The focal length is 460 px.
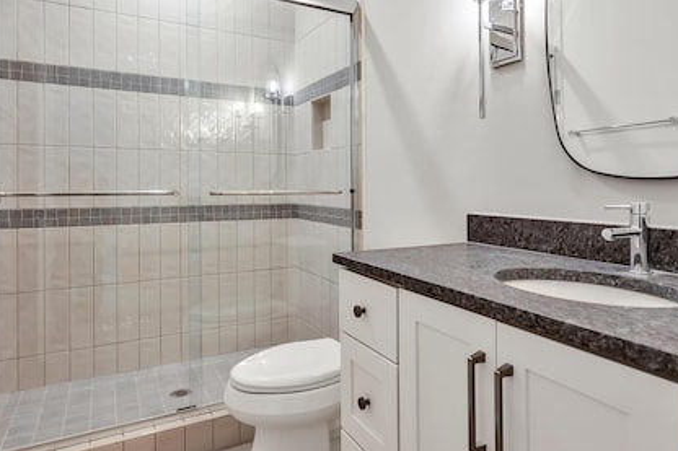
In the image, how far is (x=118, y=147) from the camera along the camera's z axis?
2.37m

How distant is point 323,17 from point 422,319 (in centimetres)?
188

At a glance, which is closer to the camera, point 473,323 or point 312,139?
point 473,323

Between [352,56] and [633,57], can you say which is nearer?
[633,57]

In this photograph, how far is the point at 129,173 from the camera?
2.39 metres

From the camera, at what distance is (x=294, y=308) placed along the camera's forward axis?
266 centimetres

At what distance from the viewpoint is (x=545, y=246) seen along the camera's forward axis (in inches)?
51.1

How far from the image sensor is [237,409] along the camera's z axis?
162 centimetres

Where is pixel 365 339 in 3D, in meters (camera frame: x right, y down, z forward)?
(0.07, 0.30, 1.24)

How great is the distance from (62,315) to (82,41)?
1.35 meters

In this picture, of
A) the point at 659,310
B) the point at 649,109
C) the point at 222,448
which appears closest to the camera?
the point at 659,310

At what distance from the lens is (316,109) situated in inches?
98.7

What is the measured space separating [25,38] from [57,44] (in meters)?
0.13

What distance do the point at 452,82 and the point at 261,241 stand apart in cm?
146

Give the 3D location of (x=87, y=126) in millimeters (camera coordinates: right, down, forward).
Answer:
(-1240, -499, 2316)

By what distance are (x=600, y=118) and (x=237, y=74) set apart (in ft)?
6.05

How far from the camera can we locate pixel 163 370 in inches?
96.4

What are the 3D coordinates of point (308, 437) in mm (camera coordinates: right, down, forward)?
(-99, 719, 1655)

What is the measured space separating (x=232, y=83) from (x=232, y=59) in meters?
0.13

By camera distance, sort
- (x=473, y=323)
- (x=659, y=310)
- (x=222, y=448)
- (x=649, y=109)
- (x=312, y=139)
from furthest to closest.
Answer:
1. (x=312, y=139)
2. (x=222, y=448)
3. (x=649, y=109)
4. (x=473, y=323)
5. (x=659, y=310)

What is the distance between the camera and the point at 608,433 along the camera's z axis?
0.65 meters

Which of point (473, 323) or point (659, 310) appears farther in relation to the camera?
point (473, 323)

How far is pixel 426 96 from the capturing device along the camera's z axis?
5.75ft
